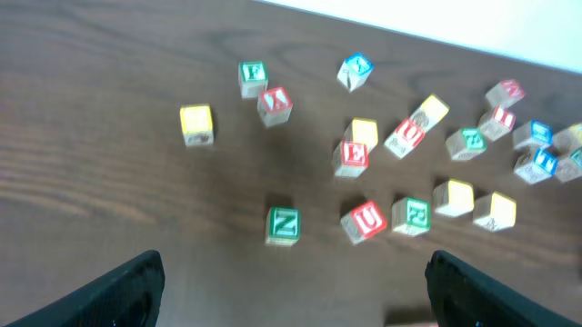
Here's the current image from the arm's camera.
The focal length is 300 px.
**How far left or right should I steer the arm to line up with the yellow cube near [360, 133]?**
My estimate is 77 millimetres to the right.

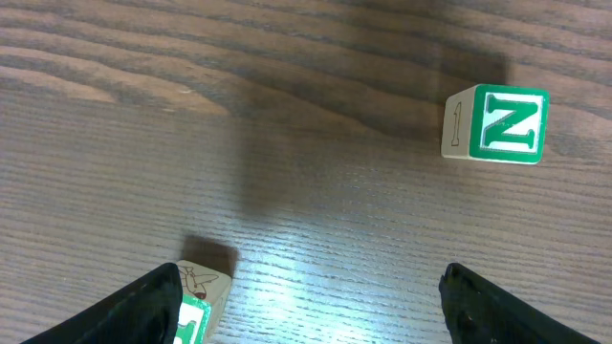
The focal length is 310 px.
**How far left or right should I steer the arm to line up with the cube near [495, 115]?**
My estimate is 74 millimetres to the right.

